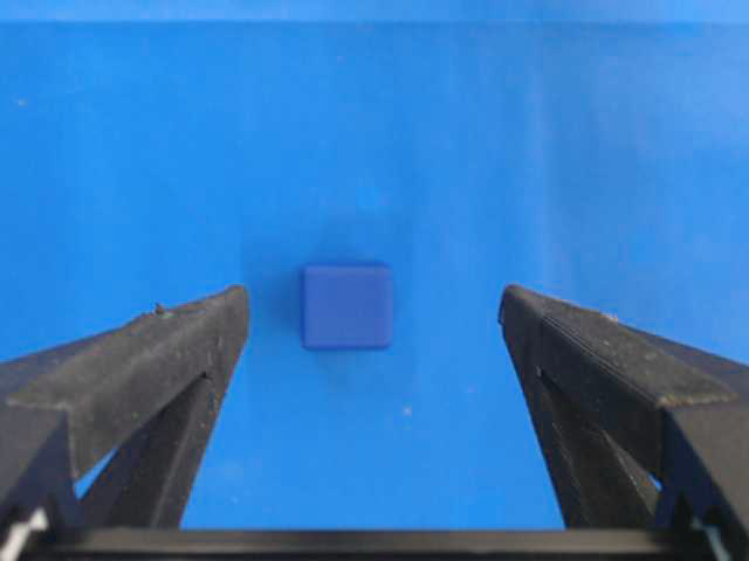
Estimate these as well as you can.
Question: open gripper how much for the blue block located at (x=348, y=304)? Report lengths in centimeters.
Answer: 4 cm, roughly.

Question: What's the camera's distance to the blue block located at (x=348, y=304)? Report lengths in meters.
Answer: The depth is 0.31 m.

